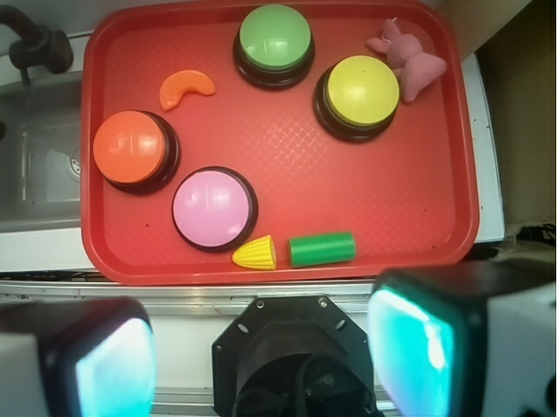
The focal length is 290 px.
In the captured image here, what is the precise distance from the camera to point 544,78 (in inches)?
9.65

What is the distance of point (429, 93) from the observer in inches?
12.23

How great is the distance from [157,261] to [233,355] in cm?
12.0

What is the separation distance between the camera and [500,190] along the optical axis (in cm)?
30.6

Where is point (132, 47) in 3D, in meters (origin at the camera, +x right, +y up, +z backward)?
(-0.148, 0.186, -0.308)

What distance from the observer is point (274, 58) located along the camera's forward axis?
27.6cm

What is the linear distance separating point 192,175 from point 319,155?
13.3cm

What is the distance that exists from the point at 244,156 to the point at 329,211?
0.347 ft

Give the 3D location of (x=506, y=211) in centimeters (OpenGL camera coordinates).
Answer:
(27.2, 0.1, -30.3)

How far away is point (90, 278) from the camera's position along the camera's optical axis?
0.293 meters

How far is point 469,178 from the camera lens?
29.3 cm

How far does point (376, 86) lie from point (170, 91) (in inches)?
8.24

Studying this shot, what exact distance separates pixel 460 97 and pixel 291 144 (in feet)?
0.635

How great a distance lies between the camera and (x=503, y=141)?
30.2cm

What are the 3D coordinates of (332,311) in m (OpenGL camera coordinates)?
(0.065, -0.094, -0.271)

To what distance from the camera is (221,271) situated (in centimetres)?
28.5

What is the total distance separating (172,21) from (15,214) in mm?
277

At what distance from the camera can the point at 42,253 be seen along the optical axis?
0.957 feet
